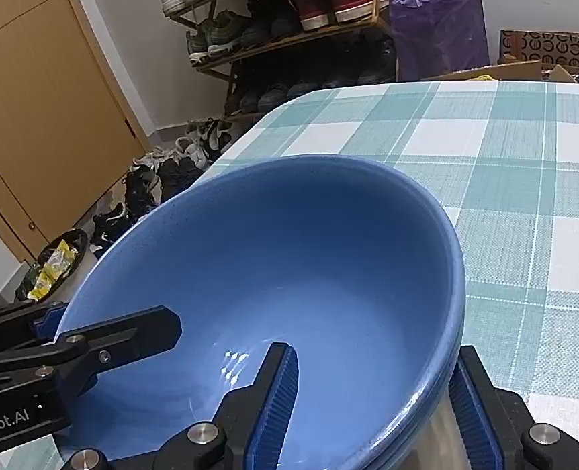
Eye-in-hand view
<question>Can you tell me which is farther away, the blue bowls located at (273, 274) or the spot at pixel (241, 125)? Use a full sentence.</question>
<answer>Of the blue bowls located at (273, 274) and the spot at pixel (241, 125), the more remote from the camera is the spot at pixel (241, 125).</answer>
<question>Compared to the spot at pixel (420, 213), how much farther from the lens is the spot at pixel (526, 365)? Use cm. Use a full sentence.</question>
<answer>The additional distance from the camera to the spot at pixel (526, 365), beyond the spot at pixel (420, 213), is 4.2 cm.</answer>
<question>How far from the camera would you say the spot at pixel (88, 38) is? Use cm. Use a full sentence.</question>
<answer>From the viewpoint of this photo, the spot at pixel (88, 38) is 173.0 cm away.</answer>
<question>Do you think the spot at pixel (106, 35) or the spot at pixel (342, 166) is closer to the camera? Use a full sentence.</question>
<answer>Depth-wise, of the spot at pixel (106, 35) and the spot at pixel (342, 166), the nearer is the spot at pixel (342, 166).</answer>
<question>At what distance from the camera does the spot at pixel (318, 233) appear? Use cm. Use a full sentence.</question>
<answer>In this image, the depth of the spot at pixel (318, 233) is roughly 20.4 cm.</answer>
